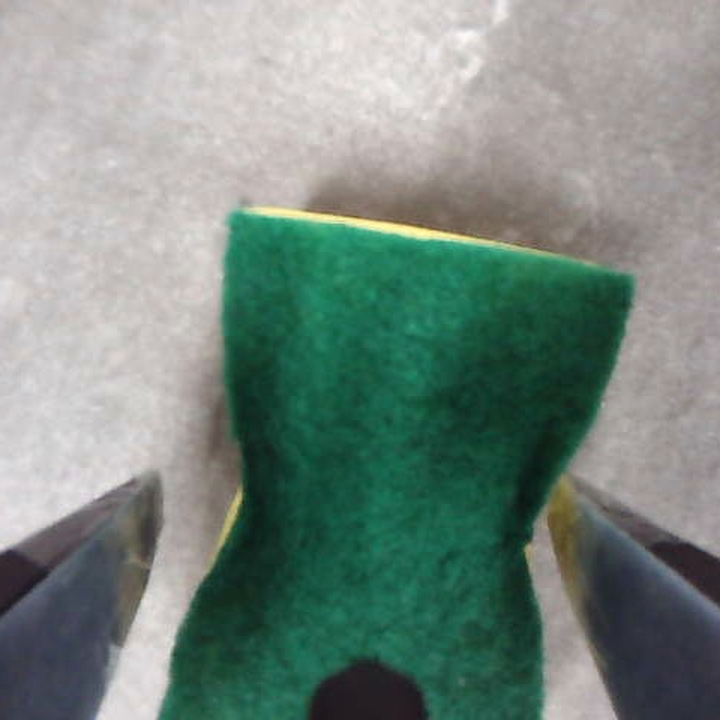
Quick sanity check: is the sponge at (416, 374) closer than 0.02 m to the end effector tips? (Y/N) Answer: N.
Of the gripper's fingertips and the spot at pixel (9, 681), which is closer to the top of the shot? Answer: The gripper's fingertips.
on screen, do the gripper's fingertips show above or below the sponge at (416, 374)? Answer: Below.
